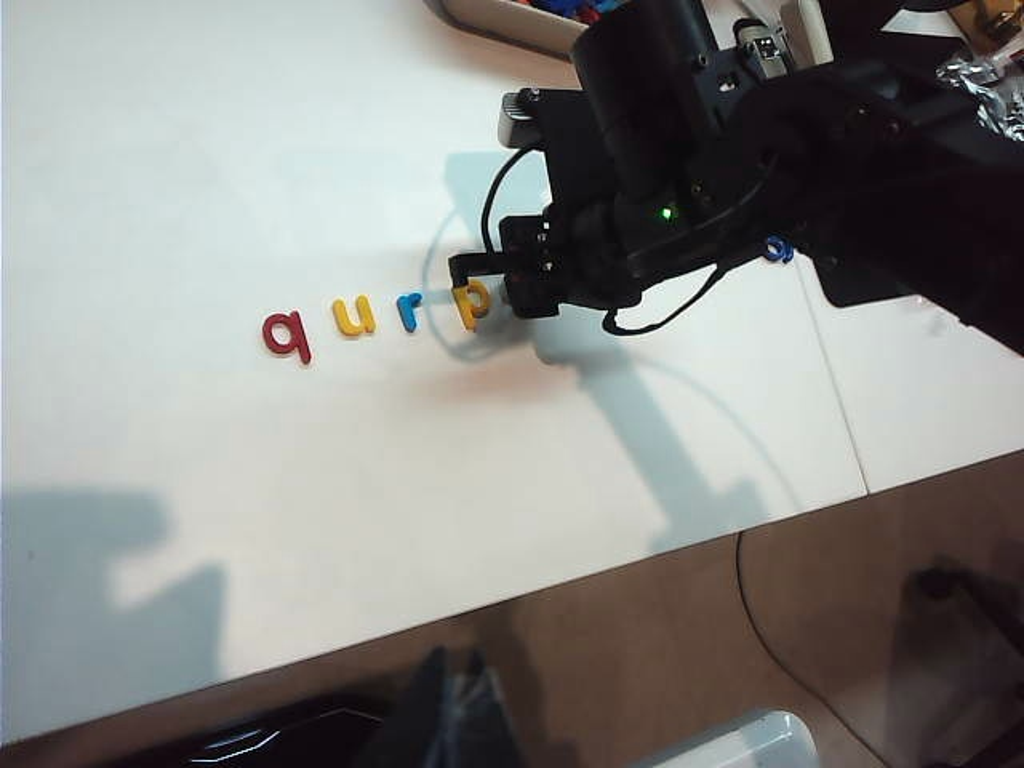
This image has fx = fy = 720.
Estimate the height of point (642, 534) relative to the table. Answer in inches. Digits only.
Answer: 0.0
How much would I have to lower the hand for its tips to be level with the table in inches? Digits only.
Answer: 13.1
